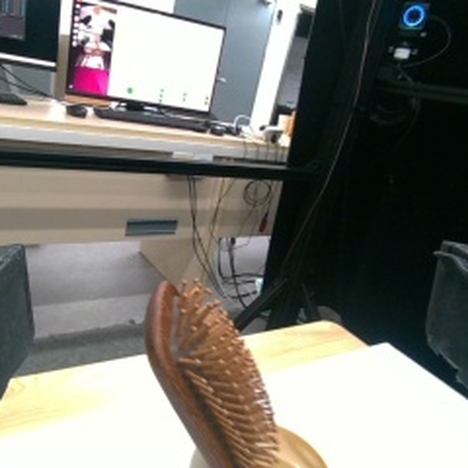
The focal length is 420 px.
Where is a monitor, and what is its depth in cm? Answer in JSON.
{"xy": [145, 53], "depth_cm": 165.7}
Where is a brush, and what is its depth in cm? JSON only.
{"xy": [201, 361], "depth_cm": 20.6}
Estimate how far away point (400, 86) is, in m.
1.293
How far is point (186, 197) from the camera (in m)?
1.626
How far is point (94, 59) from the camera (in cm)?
159.5
